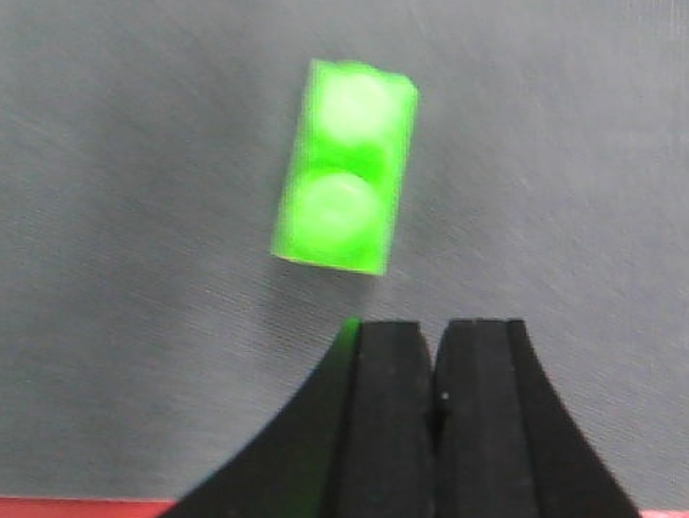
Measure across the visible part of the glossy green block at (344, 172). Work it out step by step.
Real size ≈ 6.2 cm
Endpoints: (327, 265), (364, 64)
Size in pixels = √((364 − 327)² + (265 − 64)²) = 204 px
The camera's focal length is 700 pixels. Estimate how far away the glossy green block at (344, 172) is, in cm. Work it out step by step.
Distance from the camera = focal length × real size / size in pixels = 700 × 6.2 / 204 = 21.3 cm
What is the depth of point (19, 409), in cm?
24.4
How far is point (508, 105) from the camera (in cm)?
26.7
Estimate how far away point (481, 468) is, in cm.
7.7
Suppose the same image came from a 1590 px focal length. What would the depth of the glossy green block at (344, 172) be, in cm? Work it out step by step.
Distance from the camera = focal length × real size / size in pixels = 1590 × 6.2 / 204 = 48.3 cm
